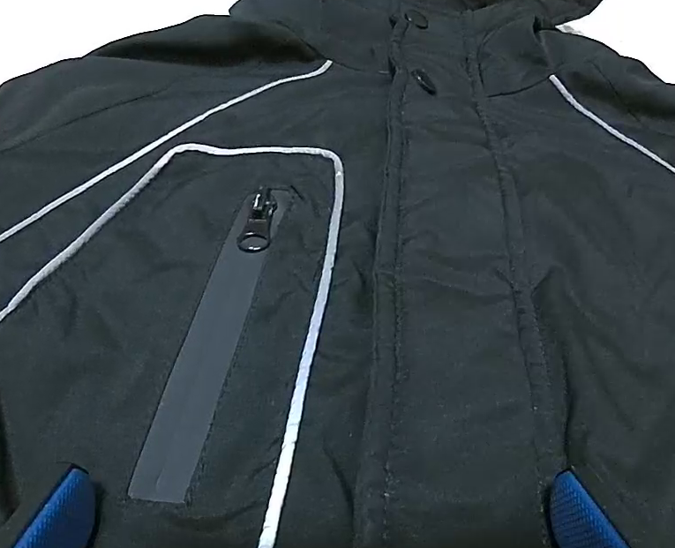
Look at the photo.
[request] How far away from the viewer does the black hooded jacket @ (415,273) sit (cm)?
[reply] 15.8 cm
[request] Quick one: depth of the zipped chest pocket @ (230,325) (cm)?
[reply] 14.7 cm
[request] how much further is the spot at pixel (44,246) than the spot at pixel (96,445) from the cam
I need it in cm.
[reply] 4.9 cm
[request] Is the spot at pixel (56,341) farther from the camera than the spot at pixel (263,133)?
[reply] No
[request] Which is further off, the spot at pixel (517,399) or the spot at pixel (230,146)?
[reply] The spot at pixel (230,146)
[request] The spot at pixel (91,388) is how far from the camera (cm)?
[reply] 12.9 cm
